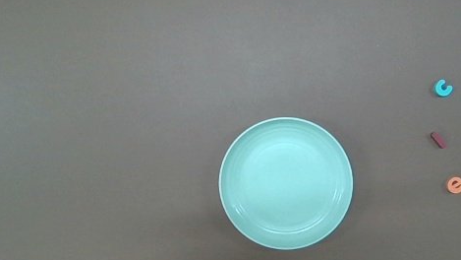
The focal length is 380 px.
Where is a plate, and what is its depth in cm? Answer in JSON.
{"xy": [286, 173], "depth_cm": 58.1}
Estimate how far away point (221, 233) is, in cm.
59.5
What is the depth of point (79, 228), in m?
0.597
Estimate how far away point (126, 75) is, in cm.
57.6
